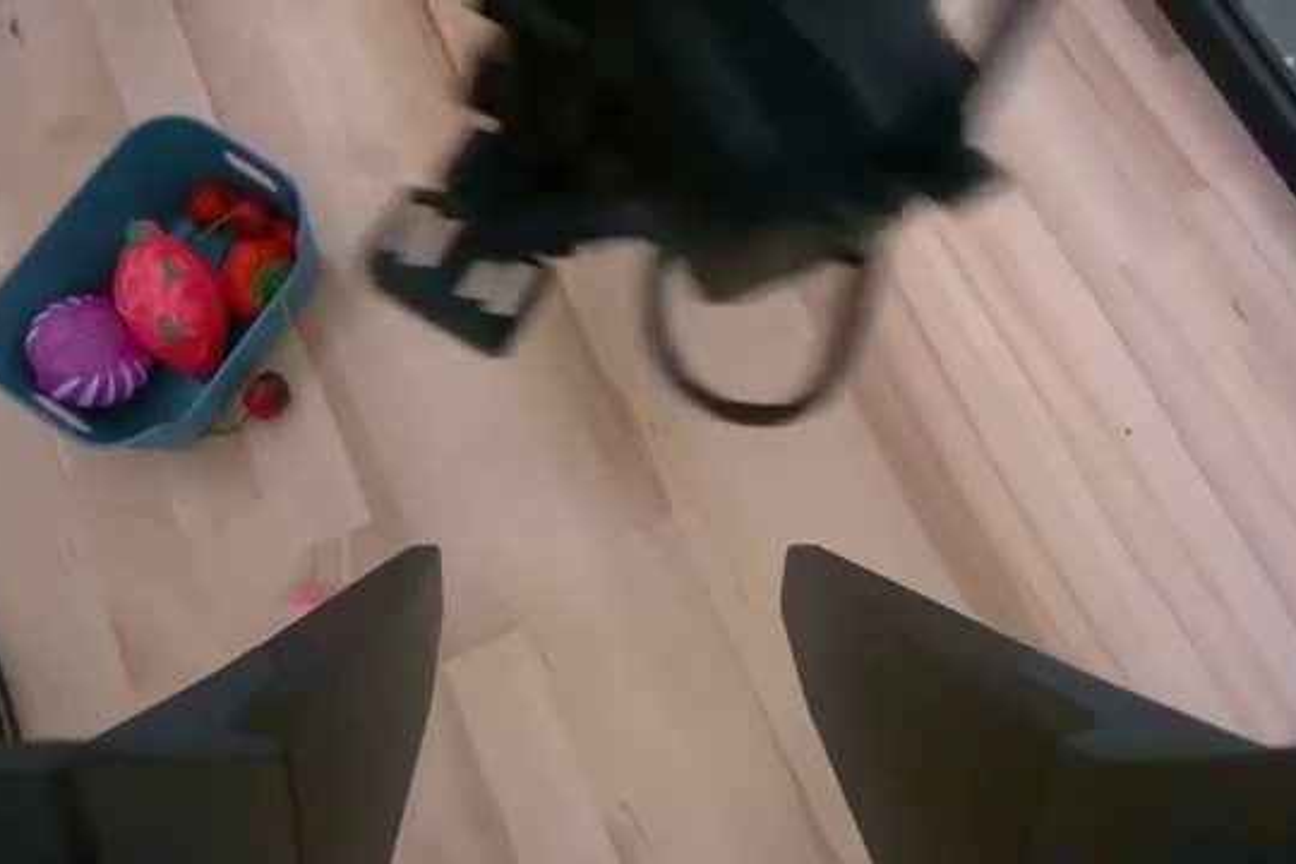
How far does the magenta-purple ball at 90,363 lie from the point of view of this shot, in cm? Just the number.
36.4
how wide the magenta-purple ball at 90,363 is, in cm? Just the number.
4.9
